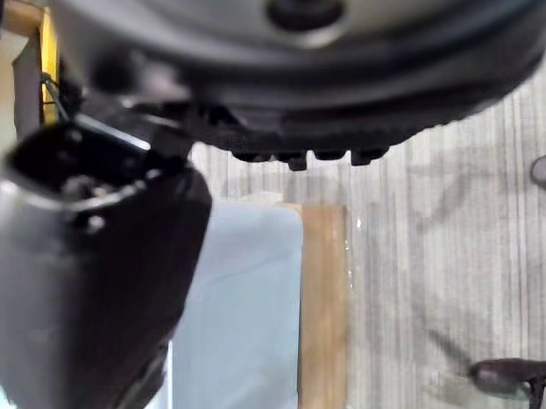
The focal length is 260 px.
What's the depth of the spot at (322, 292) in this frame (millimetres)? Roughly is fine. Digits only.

676

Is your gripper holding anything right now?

No object can be seen held in my gripper.

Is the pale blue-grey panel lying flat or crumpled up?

Lying flat

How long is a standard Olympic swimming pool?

50 metres

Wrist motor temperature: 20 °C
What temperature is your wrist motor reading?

My wrist motor is reading 20 °C.

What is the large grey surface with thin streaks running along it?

It looks like a floor or tabletop with a streaky, wood-grain pattern.

